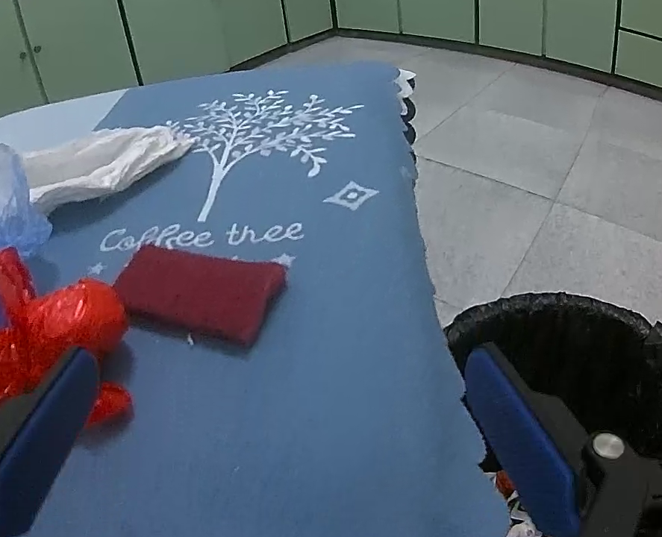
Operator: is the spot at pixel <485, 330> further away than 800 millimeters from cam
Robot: No
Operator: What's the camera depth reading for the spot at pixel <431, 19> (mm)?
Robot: 2127 millimeters
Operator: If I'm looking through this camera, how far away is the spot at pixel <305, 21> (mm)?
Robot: 2317 millimeters
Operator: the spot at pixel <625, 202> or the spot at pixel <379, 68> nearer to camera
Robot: The spot at pixel <379, 68>
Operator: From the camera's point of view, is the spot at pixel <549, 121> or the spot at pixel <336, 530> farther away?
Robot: The spot at pixel <549, 121>
